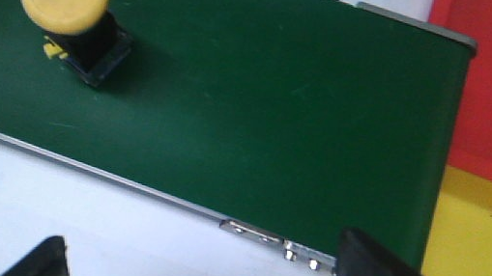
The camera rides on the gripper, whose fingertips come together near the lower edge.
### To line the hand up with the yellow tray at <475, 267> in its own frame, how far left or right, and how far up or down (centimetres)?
Shift 18.2cm to the right and 12.5cm down.

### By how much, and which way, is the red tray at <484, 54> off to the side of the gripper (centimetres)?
Probably 20.9cm to the right.

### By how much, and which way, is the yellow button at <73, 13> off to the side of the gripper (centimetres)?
Probably 5.7cm to the left.

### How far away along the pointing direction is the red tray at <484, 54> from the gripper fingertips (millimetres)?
Approx. 266mm.

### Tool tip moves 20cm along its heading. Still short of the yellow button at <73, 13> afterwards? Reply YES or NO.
NO

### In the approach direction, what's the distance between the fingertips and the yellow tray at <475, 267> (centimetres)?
17.8cm or so.

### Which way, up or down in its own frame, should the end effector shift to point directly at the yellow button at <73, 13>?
You'd move up.

